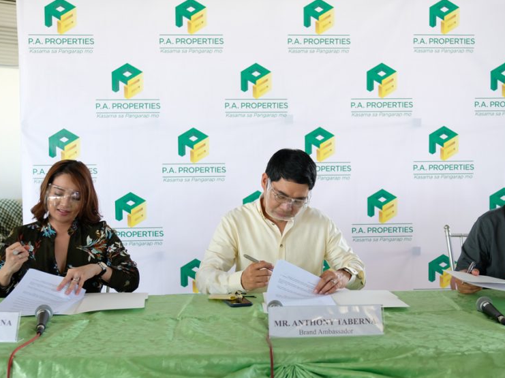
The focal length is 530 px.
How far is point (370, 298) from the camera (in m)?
1.89
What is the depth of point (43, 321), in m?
1.54
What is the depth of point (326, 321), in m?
1.44
